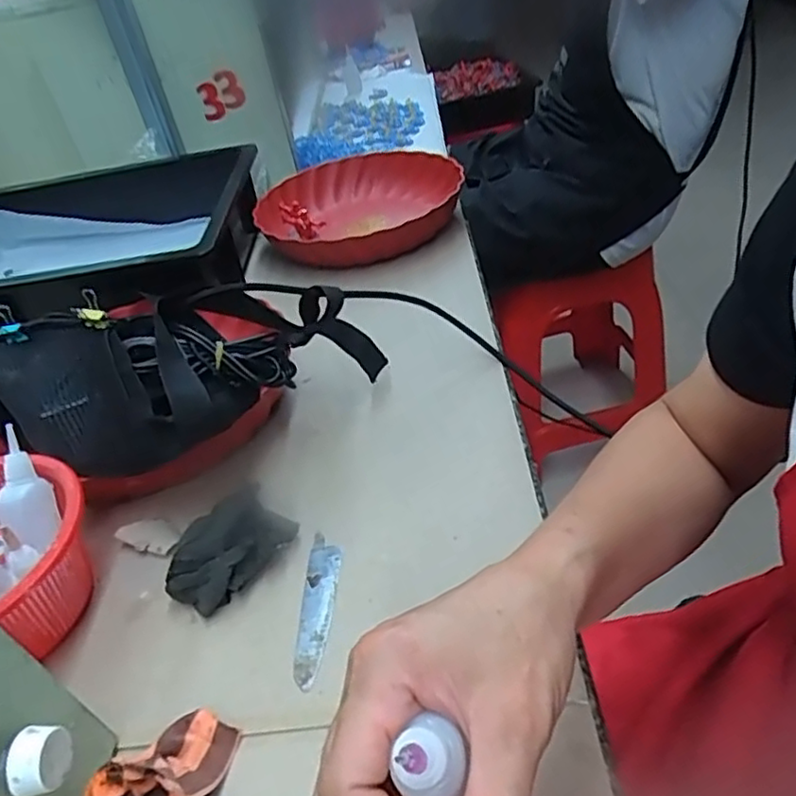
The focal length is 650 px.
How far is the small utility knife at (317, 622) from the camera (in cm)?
39.4
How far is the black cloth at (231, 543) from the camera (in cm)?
42.2
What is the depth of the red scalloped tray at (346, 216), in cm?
78.7
